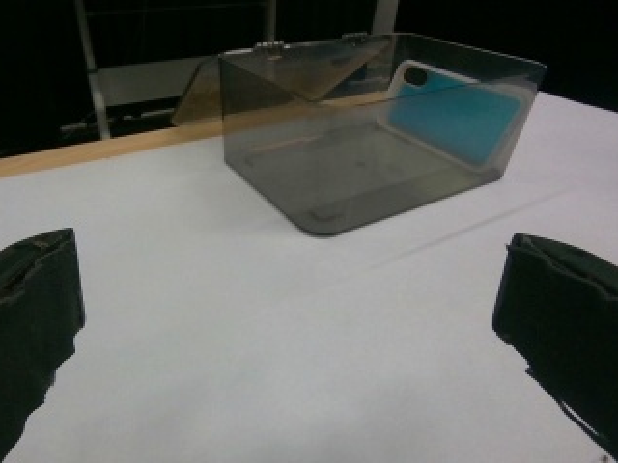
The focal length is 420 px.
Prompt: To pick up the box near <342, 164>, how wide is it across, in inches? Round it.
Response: It measures about 10 inches.

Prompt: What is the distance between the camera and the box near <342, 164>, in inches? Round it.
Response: About 11 inches from the camera.

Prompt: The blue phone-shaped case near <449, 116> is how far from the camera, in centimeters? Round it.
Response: Somewhere near 30 centimeters.

